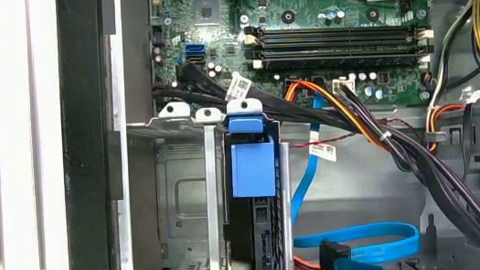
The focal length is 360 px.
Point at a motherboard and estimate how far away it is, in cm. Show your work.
Pixel: (267, 7)
Edge pixels: (151, 19), (429, 19)
Span in pixels = 429 - 151 = 278 px
Real span ≈ 24.6 cm
Depth = focal length × real span / span in pixels = 360 × 24.6 / 278 = 31.9 cm
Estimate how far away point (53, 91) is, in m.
0.34
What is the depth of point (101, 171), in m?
0.16
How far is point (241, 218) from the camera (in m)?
0.18
